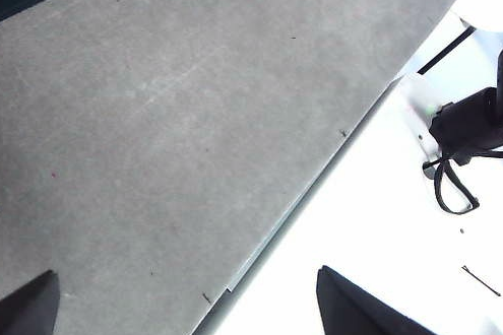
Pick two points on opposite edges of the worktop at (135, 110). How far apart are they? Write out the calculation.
Real size ≈ 25.5 cm
Endpoints: (20, 14), (273, 226)
Size in pixels = √((273 − 20)² + (226 − 14)²) = 330 px
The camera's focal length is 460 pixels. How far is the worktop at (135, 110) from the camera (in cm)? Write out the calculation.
Depth = focal length × real size ÷ size in pixels = 460 × 25.5 ÷ 330 = 35.5 cm
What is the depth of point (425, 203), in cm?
46.7
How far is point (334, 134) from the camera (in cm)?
44.4
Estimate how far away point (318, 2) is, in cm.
49.2
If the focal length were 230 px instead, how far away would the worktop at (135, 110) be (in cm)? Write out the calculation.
Depth = focal length × real size ÷ size in pixels = 230 × 25.5 ÷ 330 = 17.8 cm
